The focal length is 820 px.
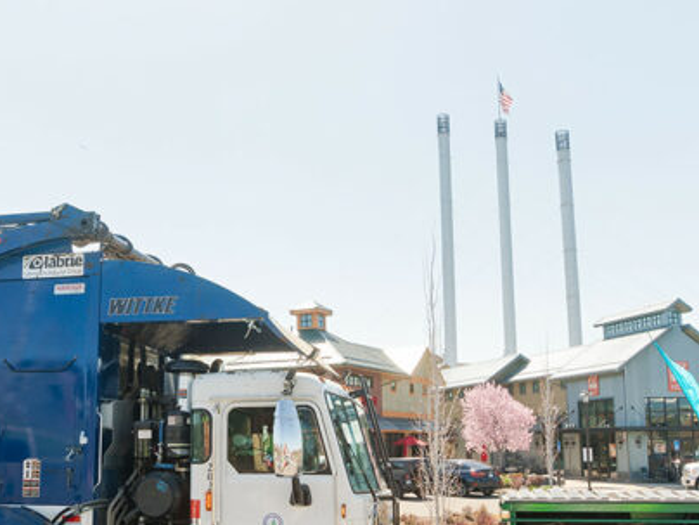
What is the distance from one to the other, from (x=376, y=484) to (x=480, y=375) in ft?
171

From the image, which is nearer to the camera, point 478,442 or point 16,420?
point 16,420

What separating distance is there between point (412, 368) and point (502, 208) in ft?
99.2

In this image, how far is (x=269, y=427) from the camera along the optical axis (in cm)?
612

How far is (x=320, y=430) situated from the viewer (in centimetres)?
601

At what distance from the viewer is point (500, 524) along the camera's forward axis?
15.7m

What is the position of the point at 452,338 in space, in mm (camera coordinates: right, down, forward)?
(9226, 7495, 77929)

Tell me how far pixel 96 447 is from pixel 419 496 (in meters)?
3.52

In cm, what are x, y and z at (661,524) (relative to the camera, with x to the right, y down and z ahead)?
(260, 225, 710)

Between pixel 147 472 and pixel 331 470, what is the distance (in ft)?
5.55

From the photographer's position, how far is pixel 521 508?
23.4 feet

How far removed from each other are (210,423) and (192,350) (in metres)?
1.88

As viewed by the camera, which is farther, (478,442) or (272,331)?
(478,442)

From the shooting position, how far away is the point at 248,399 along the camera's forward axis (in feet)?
20.2

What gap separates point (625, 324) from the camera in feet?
199

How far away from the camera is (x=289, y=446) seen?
18.2 feet

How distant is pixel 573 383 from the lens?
52068mm

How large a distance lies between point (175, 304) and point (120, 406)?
1.03 m

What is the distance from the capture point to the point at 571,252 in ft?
265

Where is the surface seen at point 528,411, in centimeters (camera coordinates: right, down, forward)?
(1007, 881, 4816)
